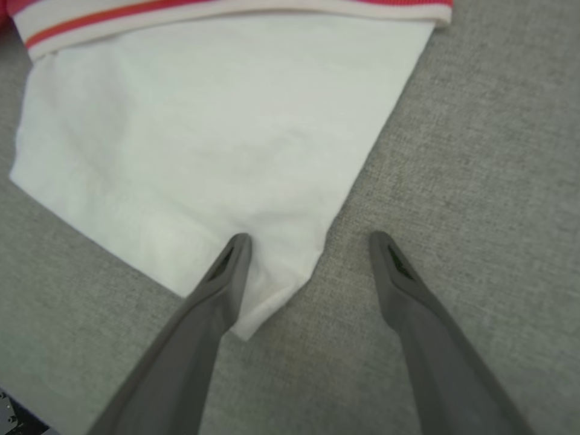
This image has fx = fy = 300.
Next: the white cloth at (202,133) or pixel (470,354), which is closer to the camera? Answer: Between the white cloth at (202,133) and pixel (470,354), the lens is nearest to pixel (470,354).
How far is pixel (264,50) to the white cloth at (202,133)? A rough figure will do. Answer: distance from pixel (264,50) to the white cloth at (202,133) is roughly 4 cm
What is the true 3D distance from pixel (275,362) to pixel (349,179)? A rough figure will do. Answer: Pixel (275,362) and pixel (349,179) are 6 cm apart.
Depth comparison between pixel (17,403) and pixel (275,362): which is farther? Answer: Between pixel (17,403) and pixel (275,362), the more distant from the lens is pixel (17,403).
In three-dimensional space, how far apart are pixel (90,215) and pixel (17,403)? A rough figure will do. Answer: The distance from pixel (90,215) to pixel (17,403) is 9 cm.
depth from camera for pixel (50,388)
A rough figure will do. Answer: Along the camera's viewing axis, pixel (50,388) is 12 cm out.
Give me the depth of pixel (349,179). A rough figure will do. Answer: The depth of pixel (349,179) is 10 cm.
Say the depth of pixel (90,215). A rough figure will do. Answer: Looking through the camera, pixel (90,215) is about 11 cm away.
